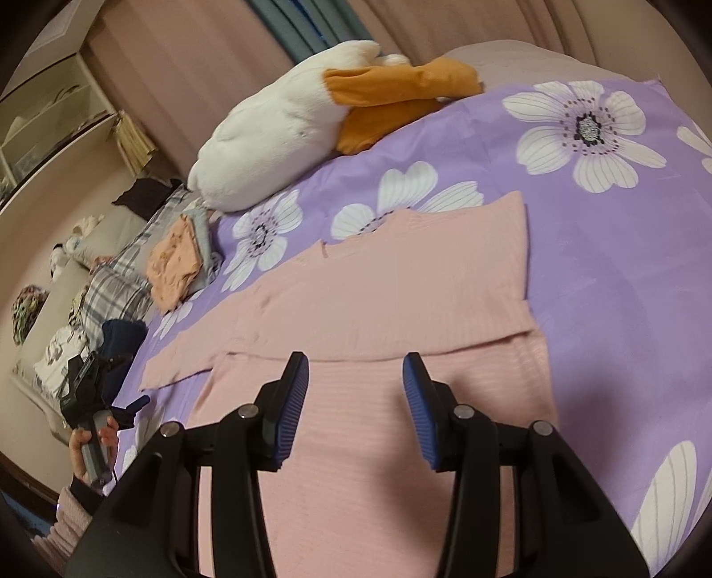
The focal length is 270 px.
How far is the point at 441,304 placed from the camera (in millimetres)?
205

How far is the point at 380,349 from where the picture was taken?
210mm

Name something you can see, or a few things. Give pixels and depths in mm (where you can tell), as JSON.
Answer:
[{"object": "purple flowered bedspread", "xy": [623, 266]}, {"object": "pink ribbed sweater", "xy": [400, 303], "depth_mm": 233}]

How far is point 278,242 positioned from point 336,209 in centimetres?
13.1

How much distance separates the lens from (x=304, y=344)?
0.262 meters

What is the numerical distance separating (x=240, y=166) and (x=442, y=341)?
0.453 metres

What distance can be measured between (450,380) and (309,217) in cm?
36.8

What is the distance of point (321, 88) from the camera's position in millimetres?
302

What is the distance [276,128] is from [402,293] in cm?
35.1

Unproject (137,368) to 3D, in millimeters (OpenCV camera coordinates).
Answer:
(-590, 209, 535)

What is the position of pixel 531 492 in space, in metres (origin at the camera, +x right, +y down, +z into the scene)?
(0.044, 0.051, 0.044)

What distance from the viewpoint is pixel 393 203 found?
0.356m

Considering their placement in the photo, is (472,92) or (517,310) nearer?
(517,310)

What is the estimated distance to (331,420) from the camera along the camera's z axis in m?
0.188

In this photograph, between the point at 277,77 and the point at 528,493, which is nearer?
the point at 528,493

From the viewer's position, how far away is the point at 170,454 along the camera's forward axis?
52 millimetres

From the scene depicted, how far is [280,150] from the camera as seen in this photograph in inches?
15.78

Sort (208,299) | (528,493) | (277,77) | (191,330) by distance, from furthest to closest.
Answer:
1. (277,77)
2. (208,299)
3. (191,330)
4. (528,493)
